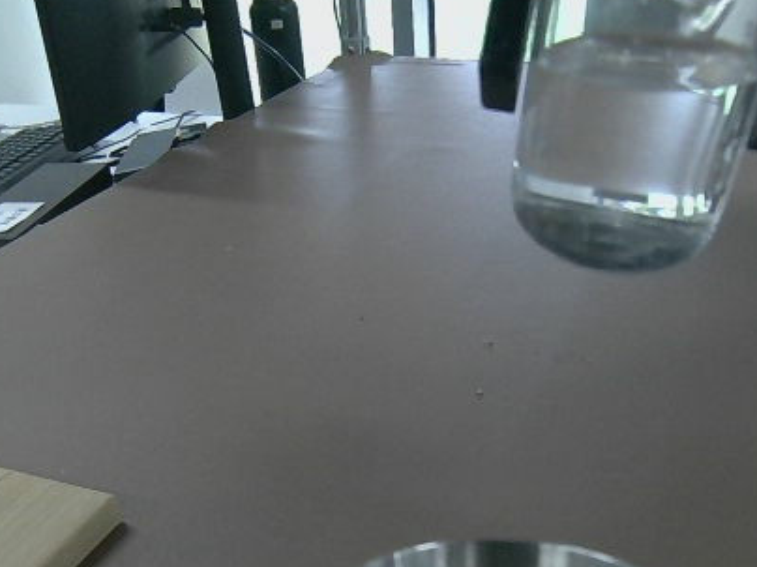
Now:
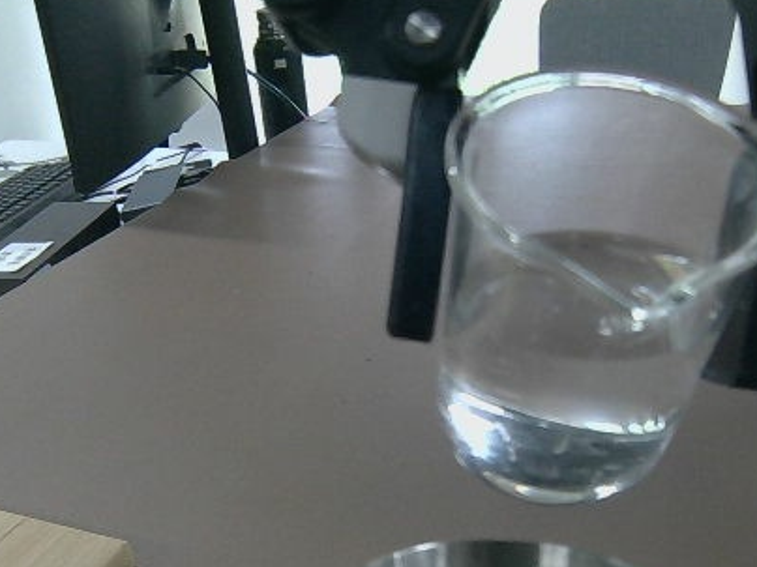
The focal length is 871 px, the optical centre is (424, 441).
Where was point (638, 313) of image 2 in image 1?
moved
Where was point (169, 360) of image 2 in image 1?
[160, 317]
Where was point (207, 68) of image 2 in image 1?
[201, 26]
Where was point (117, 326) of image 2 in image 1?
[107, 284]
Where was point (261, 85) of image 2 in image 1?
[257, 45]
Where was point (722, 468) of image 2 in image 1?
[723, 427]
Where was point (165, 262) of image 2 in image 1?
[157, 221]
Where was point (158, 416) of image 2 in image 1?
[147, 372]
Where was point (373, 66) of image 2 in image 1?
moved
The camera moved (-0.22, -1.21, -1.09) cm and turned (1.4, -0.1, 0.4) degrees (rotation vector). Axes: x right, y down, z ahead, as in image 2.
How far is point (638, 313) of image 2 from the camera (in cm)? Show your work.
In image 1: it moved, so can't triangulate
Depth by eye: about 11.5 cm
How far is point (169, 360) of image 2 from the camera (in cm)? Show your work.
In image 1: (160, 317)
Lens distortion: small
Without the rotation = (160, 317) rotated by (-1.4, 0.1, -0.4) degrees = (162, 341)
Parallax in y = 341 - 360 = -19 px
Pixels from centre = 341 - 441 = -100 px
Depth = (focal length * move down - pixels from centre * move ahead) / parallax = (871 * (-1.21) - (-100) * (-1.09)) / (-19) = (-1053.91 - 109) / (-19) = -1162.91 / (-19) = 61.2 cm
